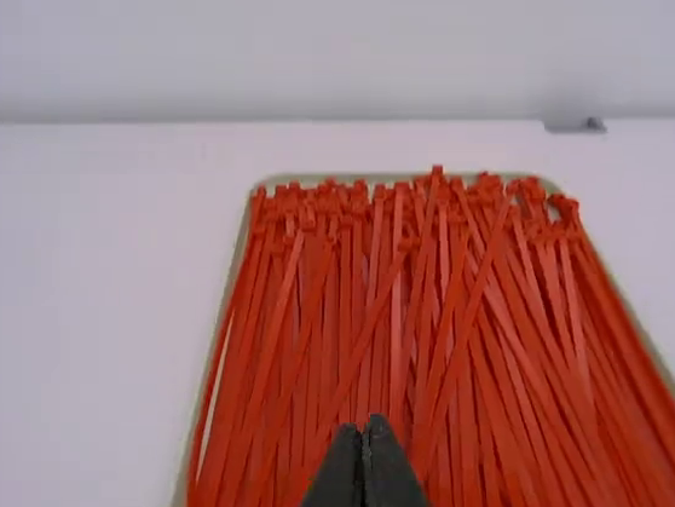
**What's the distance to the surface at (445,297) from the camera position, in millimeters? Number only.**
289

**The surface at (664,86): more than 300 mm from the lens or not? Yes or no?**
yes

**Where along the depth axis is the surface at (82,468), counting from the camera, in millimeters? Number only.**
230

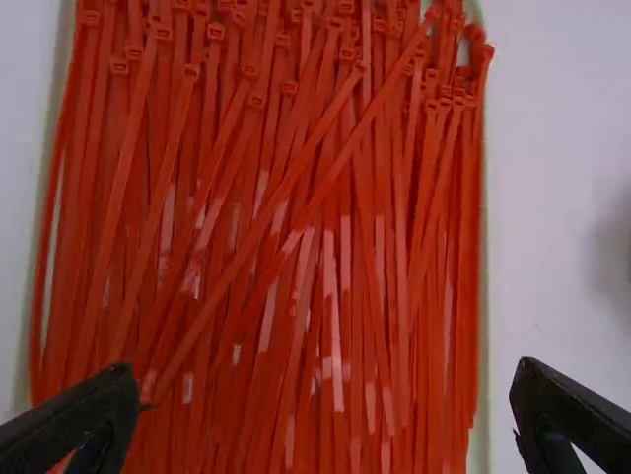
**What's the distance to the surface at (389,448) from the camera position, in millimeters? Number only.**
220

**The surface at (524,271): more than 430 mm from the lens or not? Yes or no?**
no

**Where along the depth axis is the surface at (549,434), counting from the camera, in millimeters? Number only.**
81

